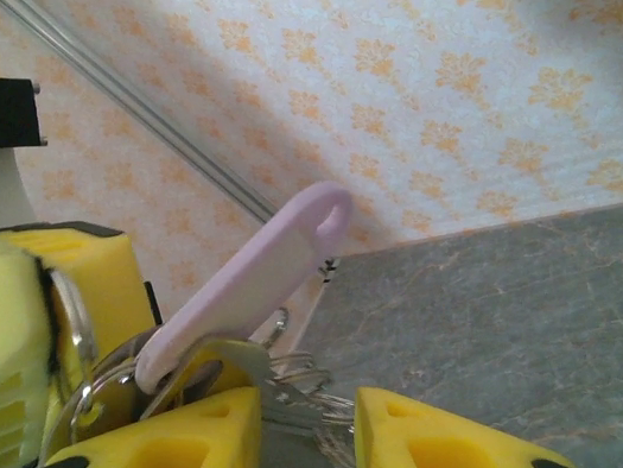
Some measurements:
If you measured straight from point (224, 293) to point (589, 391) with a ruler, what would you get in m?
Answer: 0.437 m.
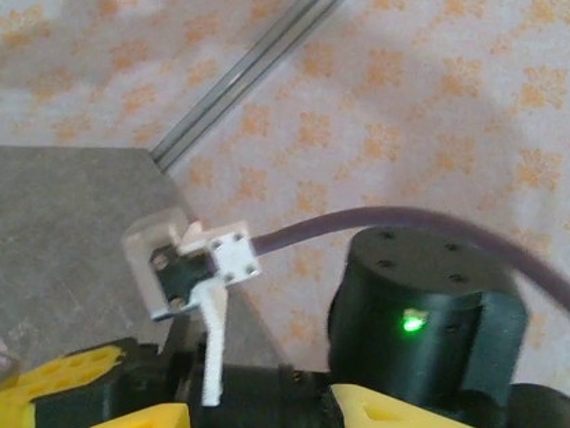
If you measured straight from point (376, 231) to point (246, 4) with a ruler, what would you get in m?
Answer: 0.504 m.
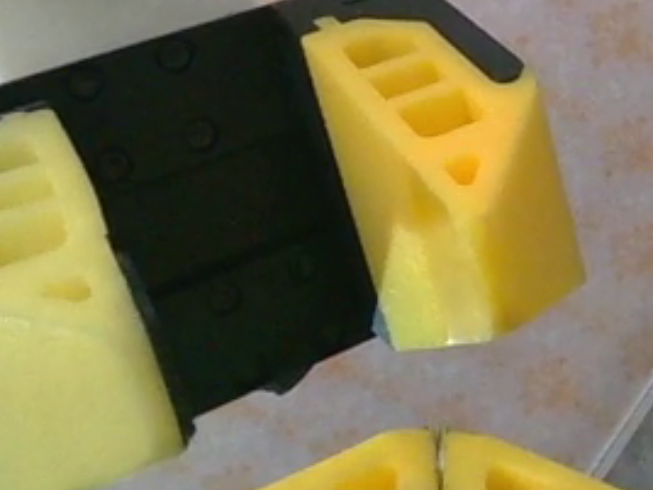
If you measured straight from point (183, 166) to point (3, 62) with a ruler, what would you get in m?
Answer: 0.035 m.
